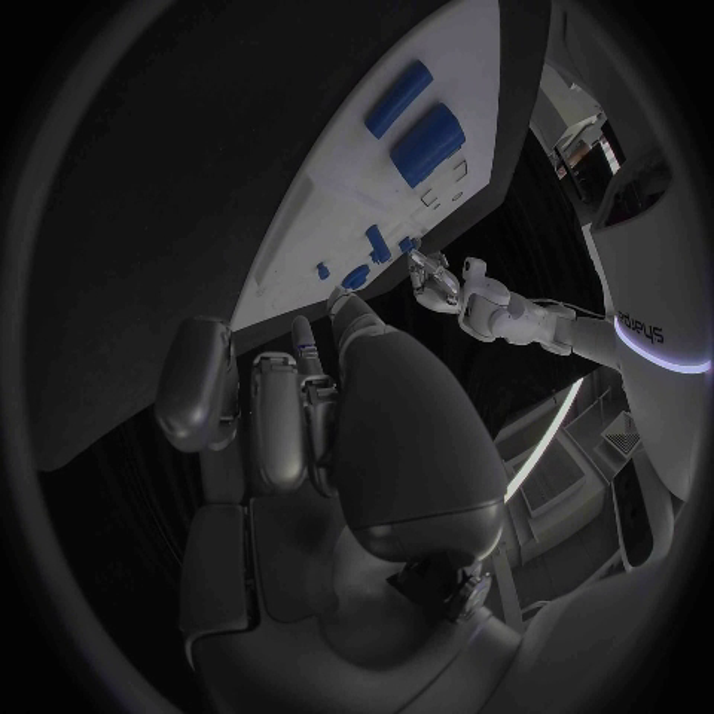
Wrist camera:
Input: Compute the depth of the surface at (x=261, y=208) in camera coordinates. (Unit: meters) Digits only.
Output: 0.144
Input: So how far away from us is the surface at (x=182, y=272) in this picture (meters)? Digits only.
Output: 0.138
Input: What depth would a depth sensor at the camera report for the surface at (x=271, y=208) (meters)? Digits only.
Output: 0.152
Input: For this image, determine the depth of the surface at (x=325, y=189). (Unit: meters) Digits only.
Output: 0.144
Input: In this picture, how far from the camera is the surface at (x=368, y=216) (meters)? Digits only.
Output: 0.229
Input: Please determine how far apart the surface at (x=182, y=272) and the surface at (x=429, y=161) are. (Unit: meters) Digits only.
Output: 0.234
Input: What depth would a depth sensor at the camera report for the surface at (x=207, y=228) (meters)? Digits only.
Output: 0.123
